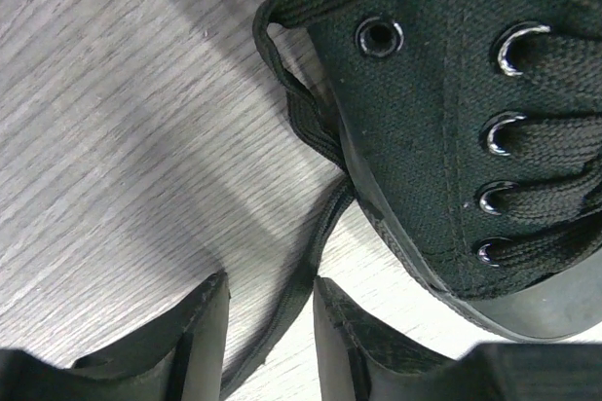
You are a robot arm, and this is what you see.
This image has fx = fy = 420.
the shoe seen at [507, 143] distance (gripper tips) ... 0.091 metres.
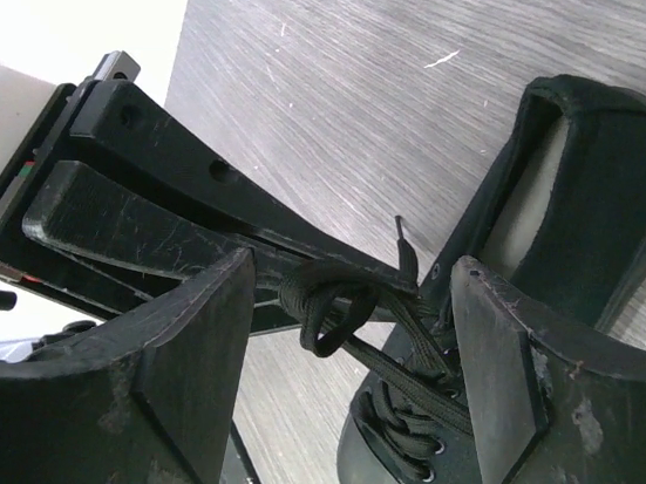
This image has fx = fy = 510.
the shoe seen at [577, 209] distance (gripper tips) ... 0.076 metres.
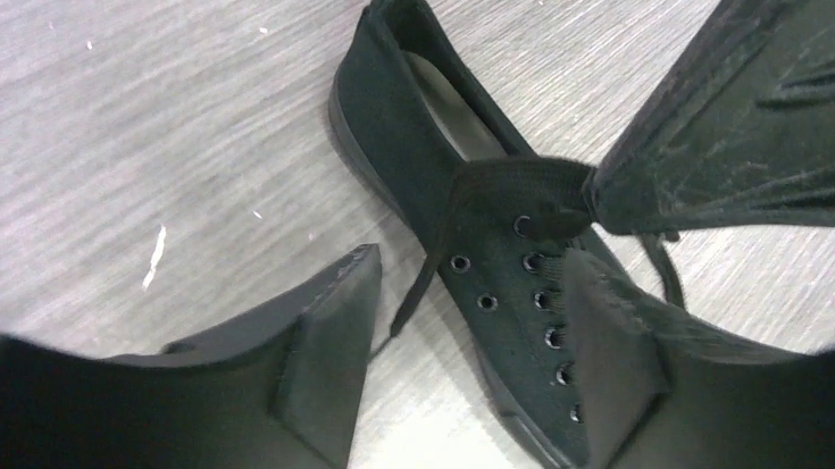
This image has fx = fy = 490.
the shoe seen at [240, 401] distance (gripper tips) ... 0.094 metres.
